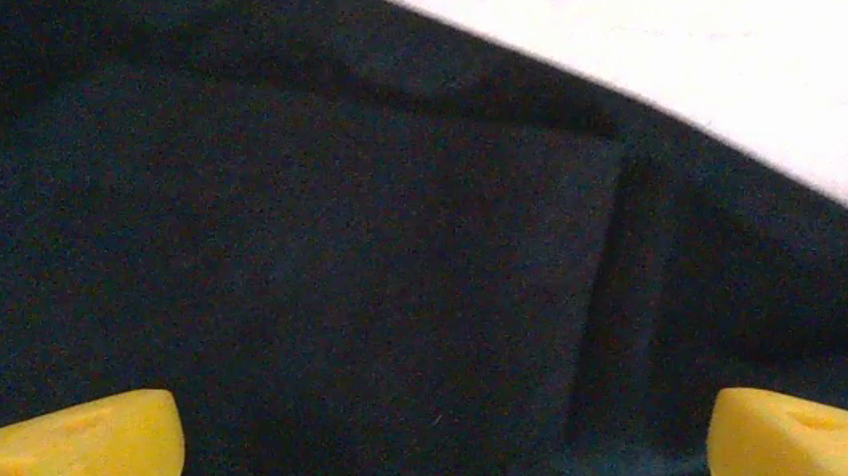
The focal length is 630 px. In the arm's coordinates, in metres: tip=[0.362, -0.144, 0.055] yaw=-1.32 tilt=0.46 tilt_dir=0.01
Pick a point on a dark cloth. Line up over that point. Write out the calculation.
Dark cloth: pixel (337, 281)
Spot straight below the gripper: (425, 365)
Error right in the image ~ -0.016 m
Error up in the image ~ 0.017 m
Image right, in the arm's axes = (cos(yaw), sin(yaw)) = (cos(-1.32), sin(-1.32)) = (0.248, -0.969)
Image up, in the arm's axes = (-sin(yaw), cos(yaw)) = (0.969, 0.248)
Move = error right * image right + error up * image up = -0.016 * (0.248, -0.969) + 0.017 * (0.969, 0.248) = (0.013, 0.020) m
New position = tip + move = (0.362, -0.144) + (0.013, 0.020) = (0.375, -0.124) m
Length of the move = sqrt(0.013**2 + 0.020**2) = 0.024 m
Lined up before moving (within 0.02 m)? 0.024 >= 0.02, so no
